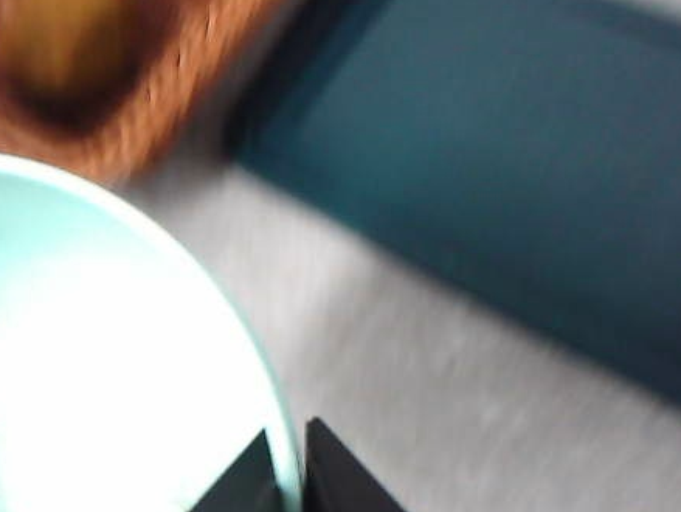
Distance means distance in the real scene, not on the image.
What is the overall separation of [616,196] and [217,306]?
0.25 metres

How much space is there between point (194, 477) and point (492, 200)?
212 millimetres

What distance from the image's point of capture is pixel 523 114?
1.058ft

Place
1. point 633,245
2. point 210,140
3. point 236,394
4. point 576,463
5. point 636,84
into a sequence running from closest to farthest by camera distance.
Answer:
point 236,394
point 576,463
point 633,245
point 636,84
point 210,140

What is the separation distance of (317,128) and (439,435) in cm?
15.2

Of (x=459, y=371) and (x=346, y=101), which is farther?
(x=346, y=101)

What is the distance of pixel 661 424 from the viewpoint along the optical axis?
0.28 meters

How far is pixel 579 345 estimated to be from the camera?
28.5 cm

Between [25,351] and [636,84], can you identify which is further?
[636,84]

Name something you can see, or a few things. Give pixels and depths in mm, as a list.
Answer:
- dull brown-yellow fruit (62, 16): 319 mm

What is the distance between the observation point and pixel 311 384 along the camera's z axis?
0.30 metres

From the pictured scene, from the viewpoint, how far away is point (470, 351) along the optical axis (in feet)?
0.96

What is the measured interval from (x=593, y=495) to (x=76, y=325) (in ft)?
0.70

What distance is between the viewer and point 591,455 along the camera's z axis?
10.87 inches

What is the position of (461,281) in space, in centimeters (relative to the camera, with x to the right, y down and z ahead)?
(5.1, 1.1, 30.1)

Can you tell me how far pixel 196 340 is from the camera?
0.13 m

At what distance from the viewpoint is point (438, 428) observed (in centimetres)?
28.6

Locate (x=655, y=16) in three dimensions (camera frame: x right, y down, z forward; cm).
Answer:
(14.0, -10.7, 32.8)
